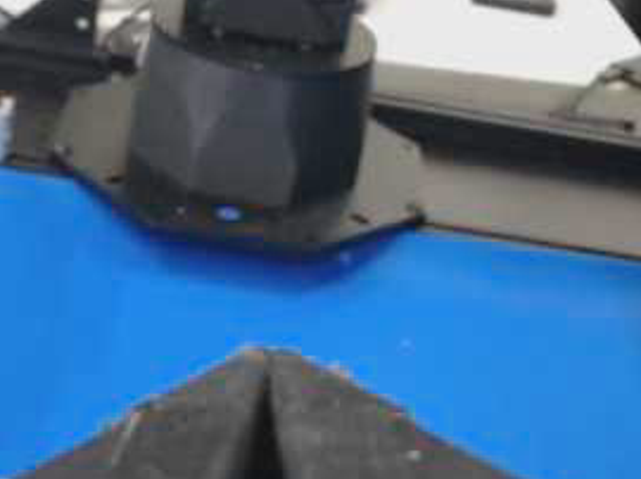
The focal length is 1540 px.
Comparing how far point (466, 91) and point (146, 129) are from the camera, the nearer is point (146, 129).
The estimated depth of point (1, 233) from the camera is 73.0 cm.
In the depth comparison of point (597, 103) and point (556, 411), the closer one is point (556, 411).
